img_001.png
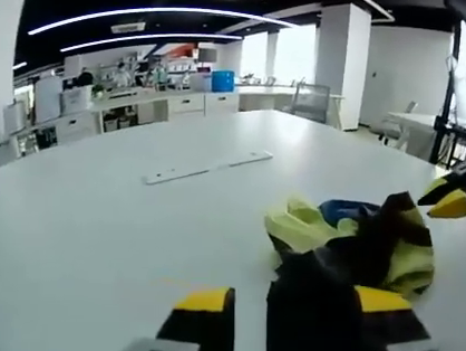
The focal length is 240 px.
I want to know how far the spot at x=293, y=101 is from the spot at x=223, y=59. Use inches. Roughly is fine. Looks like 190 inches.
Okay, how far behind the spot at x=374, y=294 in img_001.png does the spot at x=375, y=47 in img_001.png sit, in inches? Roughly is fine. By about 161 inches.
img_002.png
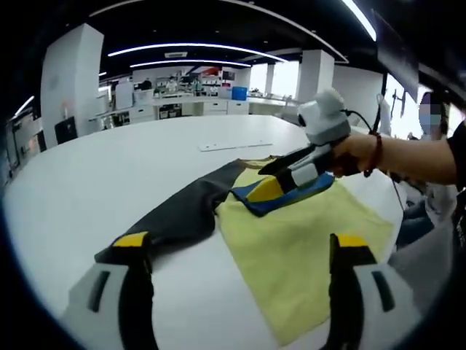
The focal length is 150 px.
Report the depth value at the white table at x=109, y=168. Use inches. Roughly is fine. I'd say 15 inches.
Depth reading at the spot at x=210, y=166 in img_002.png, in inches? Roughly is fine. Looks like 17 inches.
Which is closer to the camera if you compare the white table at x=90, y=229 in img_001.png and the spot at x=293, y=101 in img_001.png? It looks like the white table at x=90, y=229 in img_001.png is nearer.
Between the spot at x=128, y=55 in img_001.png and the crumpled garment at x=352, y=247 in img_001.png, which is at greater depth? That would be the spot at x=128, y=55 in img_001.png.
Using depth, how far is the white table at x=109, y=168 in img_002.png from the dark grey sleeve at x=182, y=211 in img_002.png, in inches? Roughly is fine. My estimate is 14 inches.
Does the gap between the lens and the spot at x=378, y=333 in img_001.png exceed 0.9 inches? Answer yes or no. yes
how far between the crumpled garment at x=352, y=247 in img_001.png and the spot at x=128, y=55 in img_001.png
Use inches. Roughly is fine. Somewhere around 280 inches.
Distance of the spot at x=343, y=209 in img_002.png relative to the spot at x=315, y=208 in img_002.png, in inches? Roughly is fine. It's about 3 inches.
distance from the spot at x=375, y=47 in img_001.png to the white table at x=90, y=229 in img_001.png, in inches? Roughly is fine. About 236 inches apart.
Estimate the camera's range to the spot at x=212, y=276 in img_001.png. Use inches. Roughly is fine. The camera is 9 inches from the spot at x=212, y=276 in img_001.png.
